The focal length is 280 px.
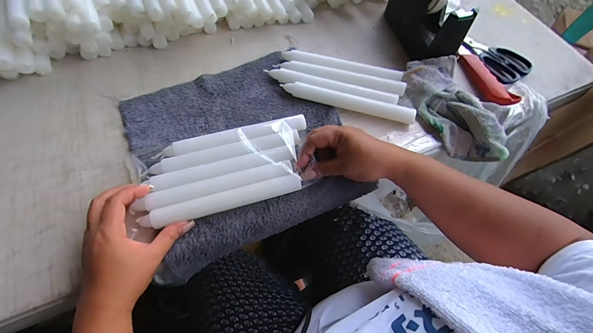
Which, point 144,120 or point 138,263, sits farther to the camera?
point 144,120

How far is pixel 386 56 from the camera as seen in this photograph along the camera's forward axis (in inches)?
19.97

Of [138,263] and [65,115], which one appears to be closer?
[138,263]

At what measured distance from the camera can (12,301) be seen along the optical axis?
305 millimetres

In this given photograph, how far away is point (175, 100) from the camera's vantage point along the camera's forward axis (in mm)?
432

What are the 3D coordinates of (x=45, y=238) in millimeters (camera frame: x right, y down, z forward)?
(-294, 85, 332)

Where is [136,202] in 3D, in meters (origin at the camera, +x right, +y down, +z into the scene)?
(-0.195, 0.043, 0.343)

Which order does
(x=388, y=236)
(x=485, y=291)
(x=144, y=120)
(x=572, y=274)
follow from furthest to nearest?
(x=388, y=236), (x=144, y=120), (x=572, y=274), (x=485, y=291)

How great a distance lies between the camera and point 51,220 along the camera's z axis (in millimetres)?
340

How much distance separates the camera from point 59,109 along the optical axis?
0.425 m

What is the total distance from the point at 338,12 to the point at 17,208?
0.600 m

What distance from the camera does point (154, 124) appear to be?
1.345 feet

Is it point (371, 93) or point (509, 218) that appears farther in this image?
point (371, 93)

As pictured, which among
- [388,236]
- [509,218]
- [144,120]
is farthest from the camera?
[388,236]

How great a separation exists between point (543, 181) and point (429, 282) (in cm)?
65.6

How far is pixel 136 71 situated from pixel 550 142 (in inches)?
30.30

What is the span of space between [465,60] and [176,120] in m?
0.488

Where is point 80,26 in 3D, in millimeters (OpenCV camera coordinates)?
(-311, -202, 407)

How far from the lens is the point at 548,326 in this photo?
17.3cm

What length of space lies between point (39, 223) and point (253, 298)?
0.993 feet

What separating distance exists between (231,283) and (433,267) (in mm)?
336

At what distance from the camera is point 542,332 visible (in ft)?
0.562

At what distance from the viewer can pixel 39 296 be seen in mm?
306
